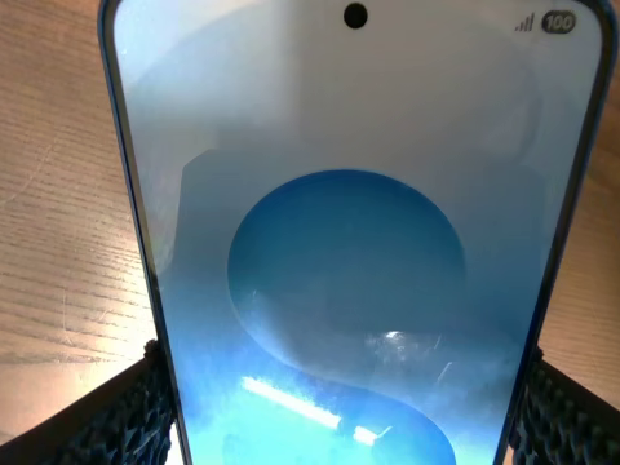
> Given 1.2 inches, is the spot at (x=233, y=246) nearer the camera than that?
No
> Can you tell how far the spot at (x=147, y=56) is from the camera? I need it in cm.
6.7 centimeters
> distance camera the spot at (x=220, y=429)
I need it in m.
0.094 meters
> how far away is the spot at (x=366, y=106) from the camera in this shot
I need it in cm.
6.7 centimeters
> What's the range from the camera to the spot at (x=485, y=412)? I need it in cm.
8.7 centimeters
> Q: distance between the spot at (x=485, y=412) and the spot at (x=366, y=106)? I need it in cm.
6.9 centimeters
